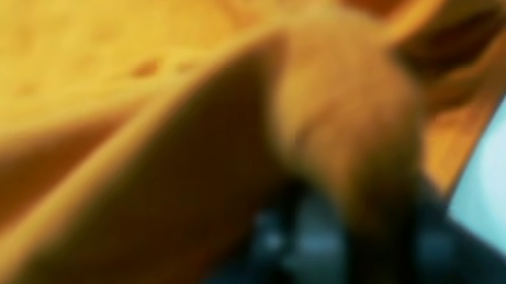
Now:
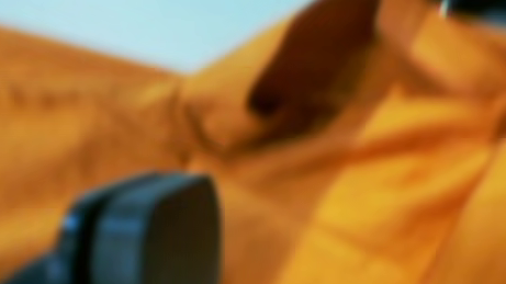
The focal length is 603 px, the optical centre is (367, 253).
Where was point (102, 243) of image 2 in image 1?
moved
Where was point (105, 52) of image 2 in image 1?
out of view
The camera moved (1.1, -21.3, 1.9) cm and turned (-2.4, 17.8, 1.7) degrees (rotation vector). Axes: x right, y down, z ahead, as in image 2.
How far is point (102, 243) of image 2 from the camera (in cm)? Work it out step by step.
Match in image 1: it moved, so can't triangulate
Depth by eye ≈ 7.7 cm
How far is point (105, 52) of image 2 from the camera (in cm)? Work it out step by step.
Match in image 1: out of view, so can't triangulate
Depth by eye ≈ 23.2 cm
